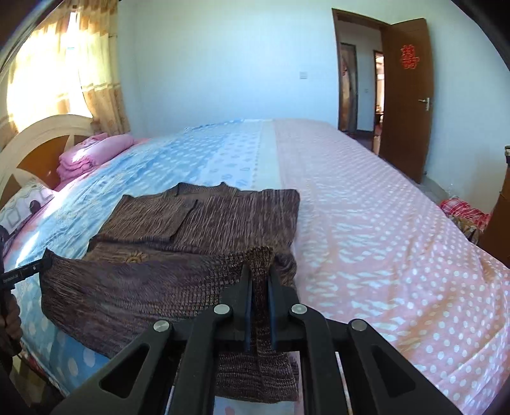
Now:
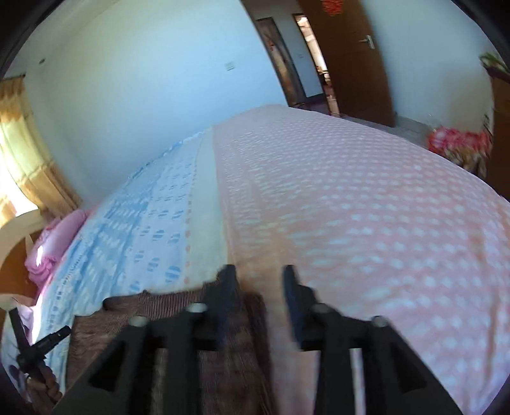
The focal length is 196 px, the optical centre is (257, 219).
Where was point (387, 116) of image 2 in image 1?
[417, 172]
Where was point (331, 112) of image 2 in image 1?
[372, 151]
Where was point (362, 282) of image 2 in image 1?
[344, 205]
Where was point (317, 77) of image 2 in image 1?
[373, 115]
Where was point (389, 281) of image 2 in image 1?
[356, 208]
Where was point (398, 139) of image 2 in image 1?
[396, 172]
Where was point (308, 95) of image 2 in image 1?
[358, 127]
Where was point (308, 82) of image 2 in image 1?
[363, 116]
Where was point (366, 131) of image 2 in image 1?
[379, 161]
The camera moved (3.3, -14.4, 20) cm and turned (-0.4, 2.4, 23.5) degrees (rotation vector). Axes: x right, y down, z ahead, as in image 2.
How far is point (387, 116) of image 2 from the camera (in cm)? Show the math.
Match in image 1: (417, 172)
Lens distortion: too large to triangulate
Estimated depth ≈ 145.7 cm
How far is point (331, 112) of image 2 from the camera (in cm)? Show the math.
Match in image 1: (372, 151)
Lens distortion: too large to triangulate
Estimated depth ≈ 259.7 cm
